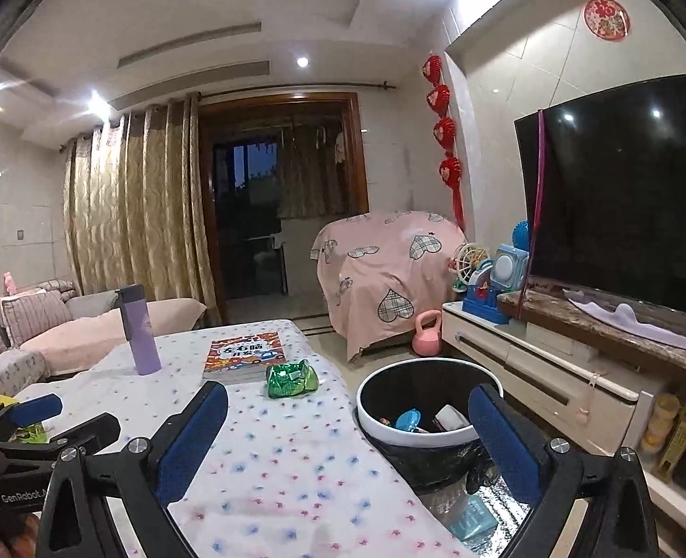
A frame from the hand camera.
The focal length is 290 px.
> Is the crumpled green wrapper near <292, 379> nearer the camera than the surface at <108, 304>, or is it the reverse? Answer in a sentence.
The nearer one is the crumpled green wrapper near <292, 379>.
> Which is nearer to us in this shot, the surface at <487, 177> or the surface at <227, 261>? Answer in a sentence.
It looks like the surface at <487, 177> is nearer.
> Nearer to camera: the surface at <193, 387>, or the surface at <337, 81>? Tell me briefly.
The surface at <193, 387>, I think.
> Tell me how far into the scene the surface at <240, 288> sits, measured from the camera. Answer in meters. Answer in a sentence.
The depth is 3.70 m.
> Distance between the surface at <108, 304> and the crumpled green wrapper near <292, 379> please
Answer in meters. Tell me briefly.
Around 2.35 m.
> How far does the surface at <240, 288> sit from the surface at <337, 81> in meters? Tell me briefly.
Looks like 2.76 m.
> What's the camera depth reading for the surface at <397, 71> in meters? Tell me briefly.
About 2.10 m.
